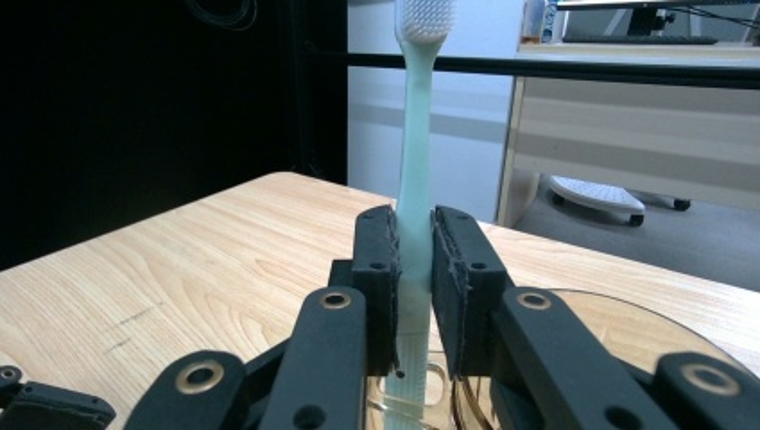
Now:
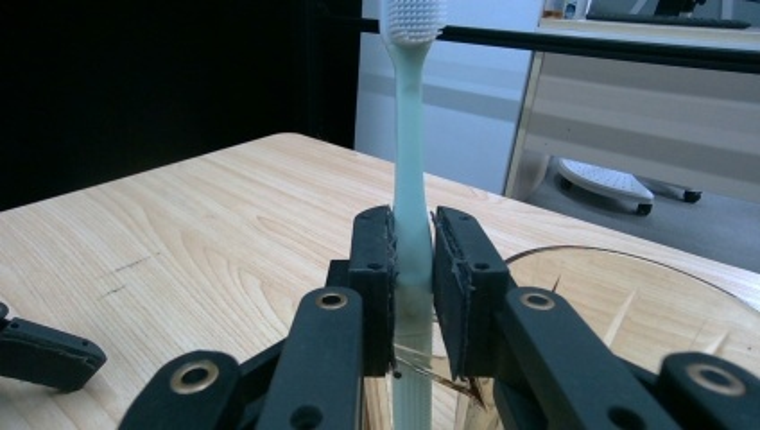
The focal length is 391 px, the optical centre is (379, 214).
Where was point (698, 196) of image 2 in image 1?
[688, 204]
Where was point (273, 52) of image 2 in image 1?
[263, 89]
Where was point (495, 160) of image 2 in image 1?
[486, 181]
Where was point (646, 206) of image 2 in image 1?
[638, 217]
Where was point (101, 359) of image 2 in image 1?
[110, 415]
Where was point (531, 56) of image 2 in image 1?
[513, 80]
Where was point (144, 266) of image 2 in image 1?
[148, 317]
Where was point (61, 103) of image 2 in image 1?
[58, 150]
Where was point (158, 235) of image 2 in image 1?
[160, 284]
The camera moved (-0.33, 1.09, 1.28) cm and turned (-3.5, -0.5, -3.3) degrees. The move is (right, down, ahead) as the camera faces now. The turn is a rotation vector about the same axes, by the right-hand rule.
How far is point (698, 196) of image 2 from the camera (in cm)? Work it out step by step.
In image 1: (688, 204)
Lens distortion: small
Corrected for the turn = (688, 204) rotated by (3.5, 0.5, 3.3) degrees = (695, 198)
Disparity in x = 695 - 698 = -3 px, too small to triangulate
Depth by eye ≈ 185.7 cm
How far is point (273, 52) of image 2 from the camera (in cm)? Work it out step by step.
In image 1: (263, 89)
Lens distortion: small
Corrected for the turn = (263, 89) rotated by (3.5, 0.5, 3.3) degrees = (272, 56)
Disparity in y = 56 - 52 = 4 px, too small to triangulate
Depth by eye ≈ 151.9 cm
